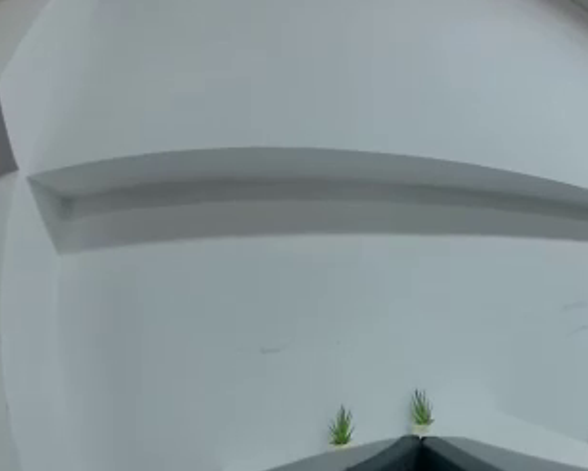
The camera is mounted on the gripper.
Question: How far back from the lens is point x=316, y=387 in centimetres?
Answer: 67.9 cm

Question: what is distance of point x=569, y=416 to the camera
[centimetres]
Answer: 57.3 cm

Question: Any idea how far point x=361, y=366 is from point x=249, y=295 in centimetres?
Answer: 33.8 cm

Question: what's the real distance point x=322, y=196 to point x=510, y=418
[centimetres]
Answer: 83.6 cm

